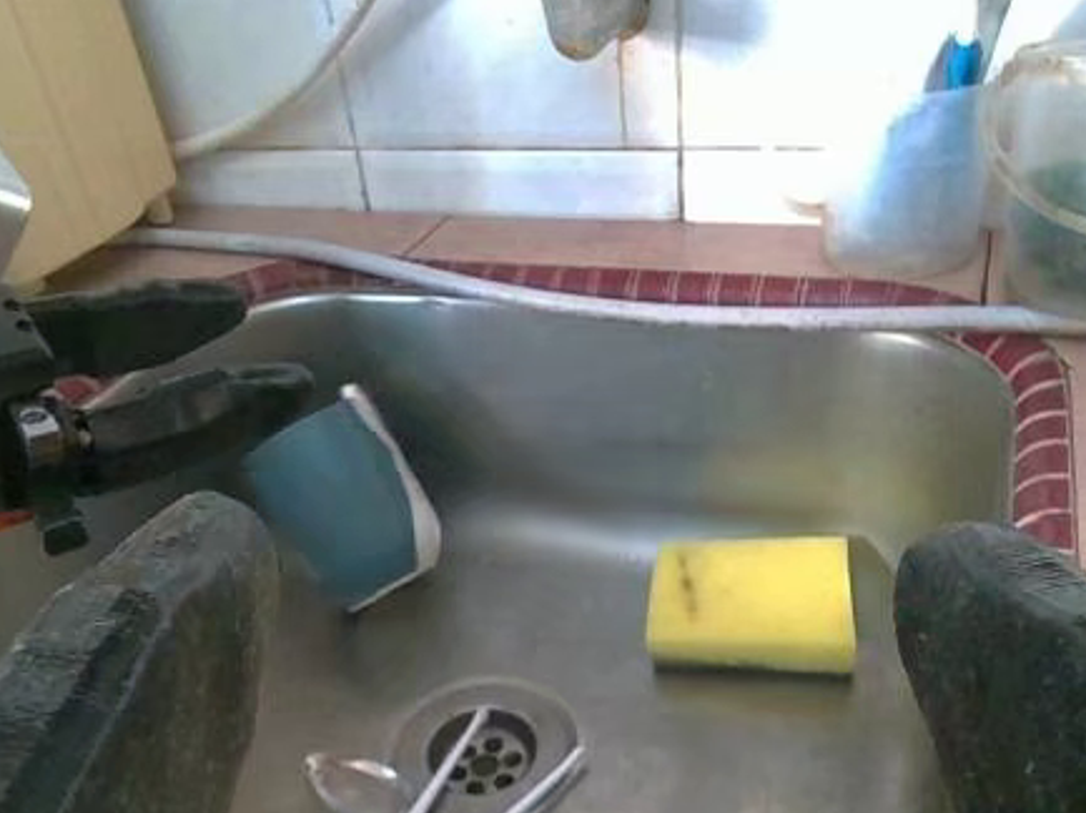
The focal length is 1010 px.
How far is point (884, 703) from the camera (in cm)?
43.6
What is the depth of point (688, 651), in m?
0.475
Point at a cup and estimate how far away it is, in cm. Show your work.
Pixel: (344, 498)
Opposite edges: (290, 547), (407, 464)
Size in the image = sqrt((407 - 290)^2 + (547 - 464)^2) = 143 px
Physical size ≈ 6.9 cm
Distance from the camera = focal length * physical size / size in the image = 1010 * 6.9 / 143 = 48.7 cm
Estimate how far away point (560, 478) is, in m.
0.547
